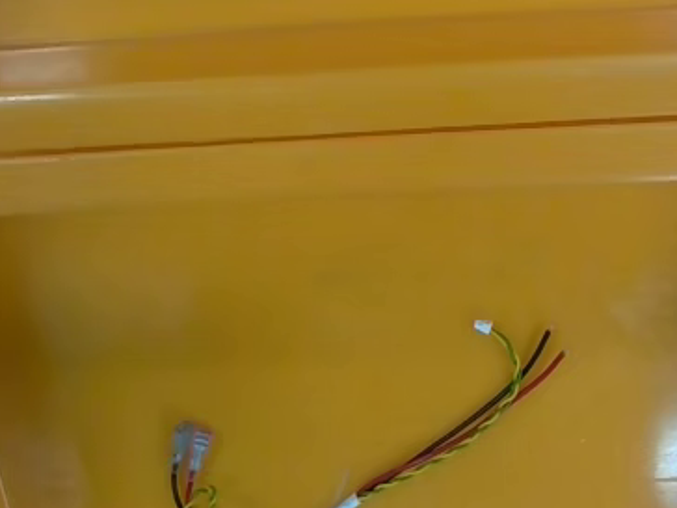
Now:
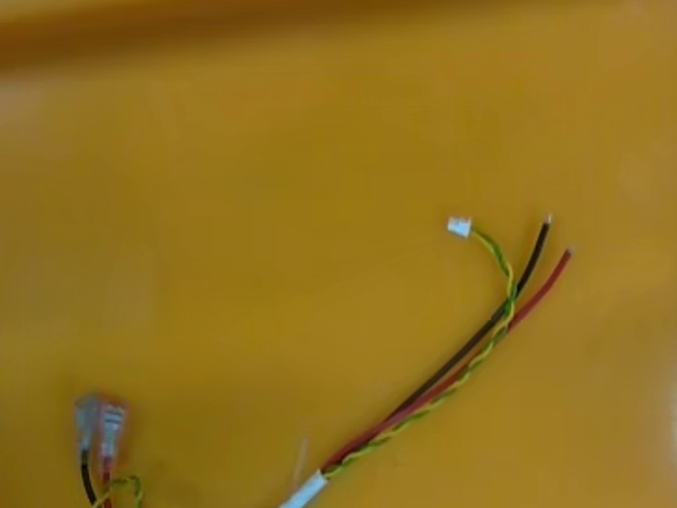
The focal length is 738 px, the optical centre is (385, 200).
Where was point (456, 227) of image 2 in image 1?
[480, 327]
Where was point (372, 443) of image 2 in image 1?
[398, 478]
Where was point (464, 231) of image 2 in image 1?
[485, 330]
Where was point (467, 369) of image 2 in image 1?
[477, 430]
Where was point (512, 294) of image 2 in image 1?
[517, 378]
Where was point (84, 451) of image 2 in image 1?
[175, 464]
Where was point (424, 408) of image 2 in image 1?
[441, 456]
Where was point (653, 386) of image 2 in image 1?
[623, 454]
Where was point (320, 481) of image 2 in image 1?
[355, 502]
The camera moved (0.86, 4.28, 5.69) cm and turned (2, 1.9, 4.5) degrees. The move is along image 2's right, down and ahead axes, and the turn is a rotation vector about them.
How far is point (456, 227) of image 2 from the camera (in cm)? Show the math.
In image 1: (480, 327)
Lens distortion: small
Corrected for the turn = (480, 327) rotated by (-2, -1.9, -4.5) degrees = (466, 346)
Parallax in y = 346 - 227 = 119 px
Pixels from centre = 346 - 200 = 146 px
Depth = (focal length × move down - pixels from centre × move ahead) / parallax = (738 × 4.28 - 146 × 5.69) / 119 = (3158.64 - 830.74) / 119 = 2327.9 / 119 = 19.6 cm
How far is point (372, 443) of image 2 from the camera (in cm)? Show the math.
In image 1: (398, 478)
Lens distortion: small
Corrected for the turn = (398, 478) rotated by (-2, -1.9, -4.5) degrees = (397, 507)
Parallax in y = 507 - 443 = 64 px
Pixels from centre = 507 - 200 = 307 px
Depth = (focal length × move down - pixels from centre × move ahead) / parallax = (738 × 4.28 - 307 × 5.69) / 64 = (3158.64 - 1746.83) / 64 = 1411.81 / 64 = 22.1 cm
